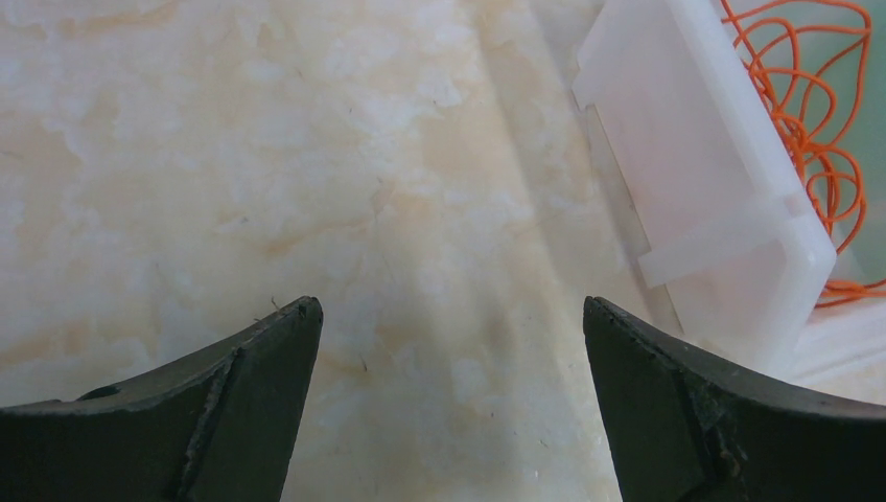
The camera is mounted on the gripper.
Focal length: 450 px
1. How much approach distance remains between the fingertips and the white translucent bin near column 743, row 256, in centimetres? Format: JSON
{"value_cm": 1.0}
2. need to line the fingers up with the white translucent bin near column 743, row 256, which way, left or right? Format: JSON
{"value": "right"}
